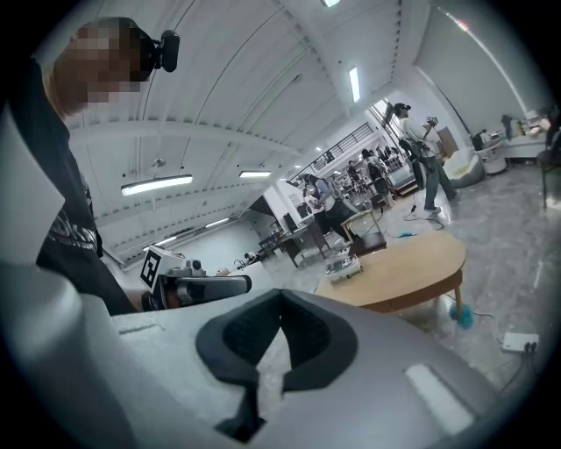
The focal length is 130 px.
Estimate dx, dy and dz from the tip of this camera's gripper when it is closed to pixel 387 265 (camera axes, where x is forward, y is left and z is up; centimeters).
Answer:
(61.8, -71.7, -23.0)

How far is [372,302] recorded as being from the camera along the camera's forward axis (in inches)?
22.13

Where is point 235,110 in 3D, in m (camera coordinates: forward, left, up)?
(1.674, 0.734, 1.784)

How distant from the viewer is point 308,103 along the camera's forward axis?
89.55 inches

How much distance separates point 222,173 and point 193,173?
0.803m

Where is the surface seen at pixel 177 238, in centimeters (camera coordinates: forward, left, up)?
(418.8, 387.7, -59.6)

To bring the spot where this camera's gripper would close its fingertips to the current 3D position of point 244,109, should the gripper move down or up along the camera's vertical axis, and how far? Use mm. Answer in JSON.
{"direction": "up", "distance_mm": 1917}

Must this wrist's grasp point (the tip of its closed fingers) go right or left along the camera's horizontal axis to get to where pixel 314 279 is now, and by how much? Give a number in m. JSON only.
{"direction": "right", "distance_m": 0.556}

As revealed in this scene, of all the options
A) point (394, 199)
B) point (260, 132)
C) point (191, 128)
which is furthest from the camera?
point (394, 199)

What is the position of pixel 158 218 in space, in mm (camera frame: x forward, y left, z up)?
(2950, 3487, 119)

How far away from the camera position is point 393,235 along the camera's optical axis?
5.781 feet

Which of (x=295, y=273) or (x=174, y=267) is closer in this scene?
(x=174, y=267)

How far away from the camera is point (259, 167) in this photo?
397.2 cm

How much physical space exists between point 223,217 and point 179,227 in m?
1.657

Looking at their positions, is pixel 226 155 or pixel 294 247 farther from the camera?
pixel 294 247

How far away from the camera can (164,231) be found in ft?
11.844

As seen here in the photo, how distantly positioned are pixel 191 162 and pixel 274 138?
202.0 cm

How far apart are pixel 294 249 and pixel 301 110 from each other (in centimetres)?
325.4

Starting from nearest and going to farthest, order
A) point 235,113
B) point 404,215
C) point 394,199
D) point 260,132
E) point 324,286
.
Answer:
point 324,286, point 235,113, point 404,215, point 260,132, point 394,199

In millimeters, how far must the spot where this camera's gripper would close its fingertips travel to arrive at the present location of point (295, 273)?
2908

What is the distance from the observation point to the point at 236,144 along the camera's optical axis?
96.87 inches

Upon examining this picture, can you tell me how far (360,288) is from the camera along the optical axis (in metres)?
0.711

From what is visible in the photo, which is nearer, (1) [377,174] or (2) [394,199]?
(1) [377,174]

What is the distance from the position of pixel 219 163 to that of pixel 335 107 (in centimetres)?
333.3

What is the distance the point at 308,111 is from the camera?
255.5cm

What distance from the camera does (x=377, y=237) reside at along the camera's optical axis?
4.078 feet

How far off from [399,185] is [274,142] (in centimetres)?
382.2
